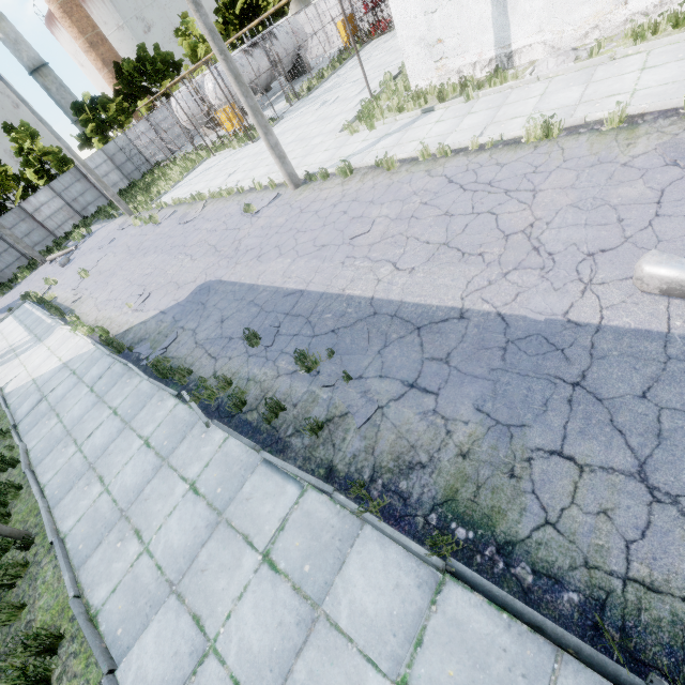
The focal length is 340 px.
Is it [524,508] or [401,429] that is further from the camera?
[401,429]

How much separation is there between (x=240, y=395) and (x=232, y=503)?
181cm

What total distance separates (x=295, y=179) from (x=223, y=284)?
16.8 ft

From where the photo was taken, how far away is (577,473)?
3461mm

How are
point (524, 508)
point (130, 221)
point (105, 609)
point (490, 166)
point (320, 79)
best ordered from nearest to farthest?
point (524, 508), point (105, 609), point (490, 166), point (130, 221), point (320, 79)

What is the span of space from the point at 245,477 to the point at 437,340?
11.8ft

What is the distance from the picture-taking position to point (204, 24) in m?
9.37

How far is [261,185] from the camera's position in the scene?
14.4 meters

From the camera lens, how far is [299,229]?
10.2 metres

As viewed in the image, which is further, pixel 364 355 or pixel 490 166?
pixel 490 166

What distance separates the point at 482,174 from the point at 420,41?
25.5 ft

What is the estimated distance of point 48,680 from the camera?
4.47 meters

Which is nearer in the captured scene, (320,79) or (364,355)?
(364,355)

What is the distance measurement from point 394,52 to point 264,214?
1623cm

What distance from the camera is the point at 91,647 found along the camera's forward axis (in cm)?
439

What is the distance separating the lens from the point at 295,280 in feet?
27.4

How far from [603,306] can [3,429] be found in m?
15.0

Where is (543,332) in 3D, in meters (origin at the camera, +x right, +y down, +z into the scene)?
(2.71, -0.14, 4.62)

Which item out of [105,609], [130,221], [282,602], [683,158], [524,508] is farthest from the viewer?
[130,221]

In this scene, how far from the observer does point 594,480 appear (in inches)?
133

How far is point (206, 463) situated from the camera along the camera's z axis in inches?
227

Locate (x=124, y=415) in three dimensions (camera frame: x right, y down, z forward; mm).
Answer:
(-4973, 1674, 7820)

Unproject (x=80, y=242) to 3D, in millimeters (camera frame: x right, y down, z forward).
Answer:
(-19722, -7542, 25812)
